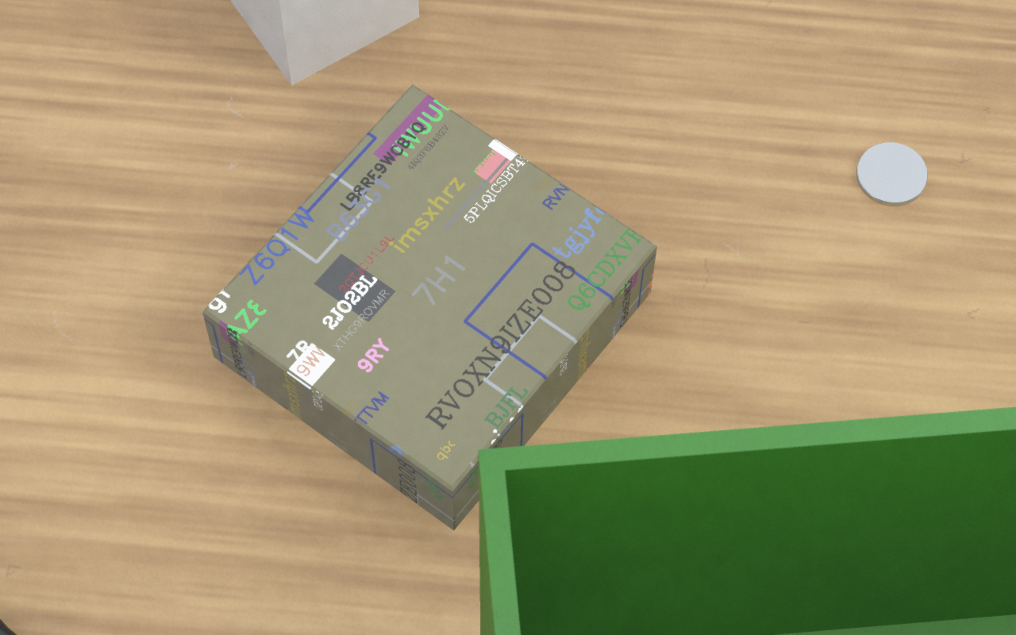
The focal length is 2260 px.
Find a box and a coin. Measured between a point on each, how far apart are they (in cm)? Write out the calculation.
Box: at (430, 302), depth ~ 55.9 cm
Coin: at (891, 174), depth ~ 60.5 cm
Offset in the image plane ~ 12.6 cm
Depth offset = 60.5 - 55.9 = 4.6 cm
Straight-line distance = sqrt(offset in the image plane**2 + depth offset**2) = sqrt(12.6**2 + 4.6**2) = 13.4 cm
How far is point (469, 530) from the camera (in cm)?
56.1
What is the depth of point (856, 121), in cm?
61.5
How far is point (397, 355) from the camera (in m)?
0.55
